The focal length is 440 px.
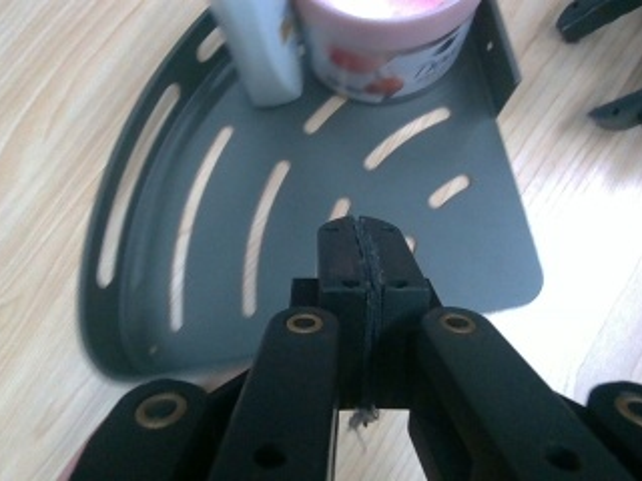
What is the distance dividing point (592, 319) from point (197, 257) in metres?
0.207

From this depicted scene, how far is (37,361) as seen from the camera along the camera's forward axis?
235mm

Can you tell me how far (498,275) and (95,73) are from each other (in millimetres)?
265

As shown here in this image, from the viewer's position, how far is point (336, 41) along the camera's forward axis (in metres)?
0.200

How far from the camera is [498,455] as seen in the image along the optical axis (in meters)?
0.049

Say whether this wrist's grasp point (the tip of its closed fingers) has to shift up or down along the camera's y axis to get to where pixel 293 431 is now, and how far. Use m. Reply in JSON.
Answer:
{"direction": "down", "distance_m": 0.021}

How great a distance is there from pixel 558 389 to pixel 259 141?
20.3 centimetres

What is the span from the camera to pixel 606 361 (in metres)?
0.214

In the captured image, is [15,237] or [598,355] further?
[15,237]

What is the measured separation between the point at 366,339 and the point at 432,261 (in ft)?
0.502

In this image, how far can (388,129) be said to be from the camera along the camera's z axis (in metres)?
0.245

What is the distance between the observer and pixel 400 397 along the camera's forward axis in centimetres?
8.7

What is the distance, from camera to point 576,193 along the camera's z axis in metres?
0.231

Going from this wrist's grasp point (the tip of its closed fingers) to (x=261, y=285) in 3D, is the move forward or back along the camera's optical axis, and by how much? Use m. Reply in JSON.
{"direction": "forward", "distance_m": 0.121}

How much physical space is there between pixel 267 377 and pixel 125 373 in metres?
0.168

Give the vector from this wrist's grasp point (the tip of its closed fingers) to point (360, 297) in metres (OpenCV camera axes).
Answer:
(-0.001, 0.009, -0.029)

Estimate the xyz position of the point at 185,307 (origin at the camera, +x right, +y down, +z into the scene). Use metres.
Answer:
(-0.073, 0.036, 0.234)

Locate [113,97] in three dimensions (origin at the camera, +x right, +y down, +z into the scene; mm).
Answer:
(-127, -88, 263)

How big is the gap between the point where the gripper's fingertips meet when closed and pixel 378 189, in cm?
13.2

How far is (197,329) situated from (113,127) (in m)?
0.133

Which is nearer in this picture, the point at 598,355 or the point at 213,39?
the point at 598,355

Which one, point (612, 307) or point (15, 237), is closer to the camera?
point (612, 307)

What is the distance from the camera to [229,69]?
0.259 m

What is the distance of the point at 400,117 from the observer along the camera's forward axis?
24.5cm

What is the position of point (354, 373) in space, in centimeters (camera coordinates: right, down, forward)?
(0.6, 2.6, 8.5)
